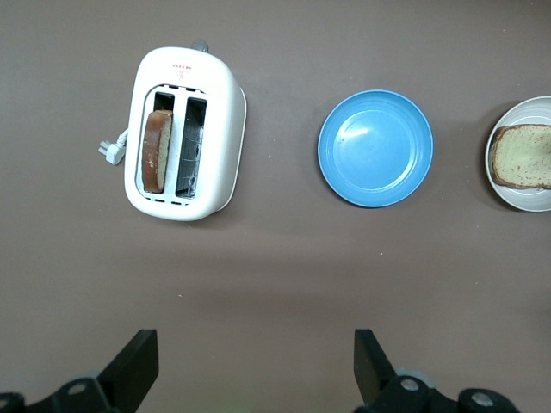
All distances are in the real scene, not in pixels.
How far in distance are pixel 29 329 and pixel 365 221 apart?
666mm

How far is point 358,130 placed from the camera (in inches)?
22.85

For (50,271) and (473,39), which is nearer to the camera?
(473,39)

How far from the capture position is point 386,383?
0.111 meters

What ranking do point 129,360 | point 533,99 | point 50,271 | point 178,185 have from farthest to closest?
point 50,271 → point 533,99 → point 178,185 → point 129,360

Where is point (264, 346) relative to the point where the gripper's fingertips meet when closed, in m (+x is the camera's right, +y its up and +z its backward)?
(-0.016, -0.199, -0.474)

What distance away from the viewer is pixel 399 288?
2.055ft

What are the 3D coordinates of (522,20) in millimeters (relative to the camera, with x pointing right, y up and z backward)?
(418, 326, -569)

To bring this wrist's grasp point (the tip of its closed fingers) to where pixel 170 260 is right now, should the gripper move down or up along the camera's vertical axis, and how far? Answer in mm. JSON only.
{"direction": "down", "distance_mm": 31}

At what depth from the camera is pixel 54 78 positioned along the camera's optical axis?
57.2 centimetres

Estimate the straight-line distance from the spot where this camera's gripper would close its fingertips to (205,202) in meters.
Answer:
0.299

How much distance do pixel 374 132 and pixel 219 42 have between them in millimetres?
308

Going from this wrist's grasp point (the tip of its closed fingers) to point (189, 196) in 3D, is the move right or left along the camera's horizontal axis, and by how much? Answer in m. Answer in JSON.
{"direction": "left", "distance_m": 0.110}

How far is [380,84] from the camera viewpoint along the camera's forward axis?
1.905 ft

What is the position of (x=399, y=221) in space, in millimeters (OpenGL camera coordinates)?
(221, -21, -610)

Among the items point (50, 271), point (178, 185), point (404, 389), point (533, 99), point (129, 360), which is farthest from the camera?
point (50, 271)

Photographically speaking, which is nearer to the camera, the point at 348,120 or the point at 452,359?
the point at 348,120

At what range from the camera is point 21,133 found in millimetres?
583

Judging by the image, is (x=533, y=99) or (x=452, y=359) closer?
(x=533, y=99)

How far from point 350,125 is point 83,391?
0.551 meters

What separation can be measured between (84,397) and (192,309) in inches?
21.81

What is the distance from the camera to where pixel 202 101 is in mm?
429

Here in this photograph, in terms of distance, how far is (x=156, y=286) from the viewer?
24.44 inches

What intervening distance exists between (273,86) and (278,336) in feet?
1.513

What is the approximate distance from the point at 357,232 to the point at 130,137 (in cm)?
40.7

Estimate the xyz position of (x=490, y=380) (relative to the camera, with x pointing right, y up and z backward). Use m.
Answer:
(0.418, -0.337, -0.652)

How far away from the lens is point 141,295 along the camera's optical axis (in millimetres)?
623
